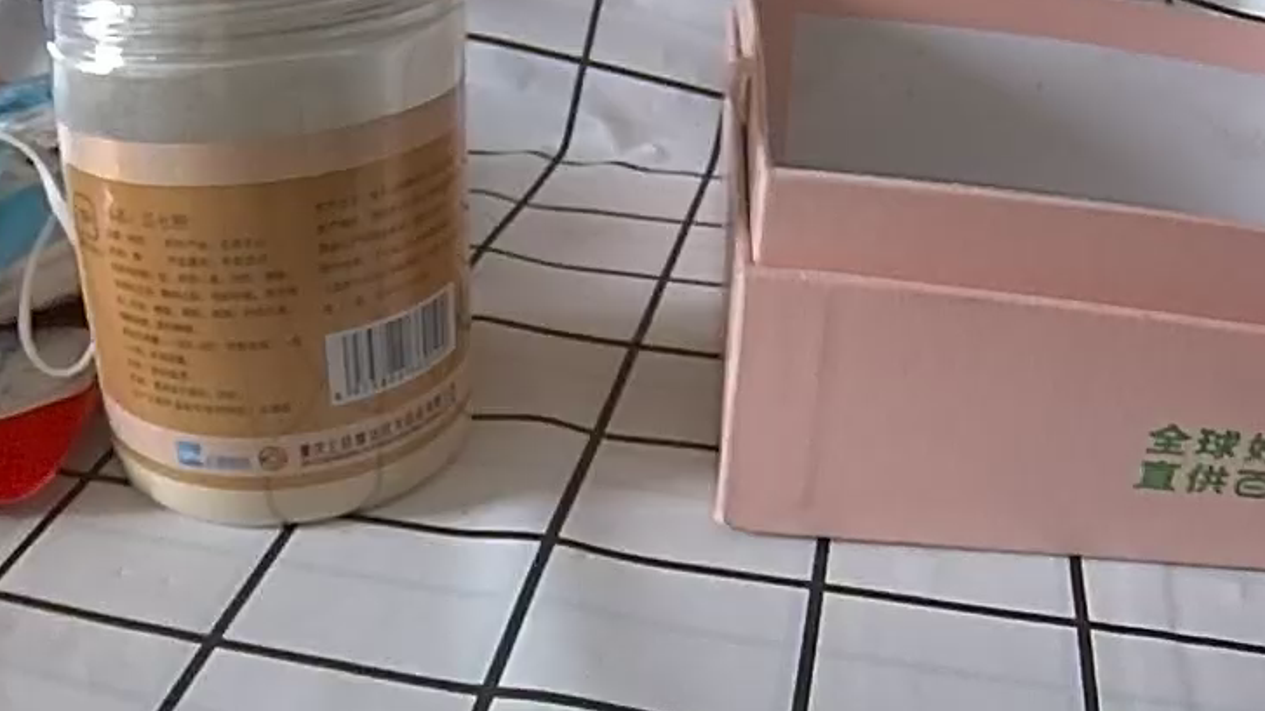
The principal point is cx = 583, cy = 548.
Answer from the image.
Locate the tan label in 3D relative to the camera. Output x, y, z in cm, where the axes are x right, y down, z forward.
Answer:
(-4.6, -4.7, 18.2)
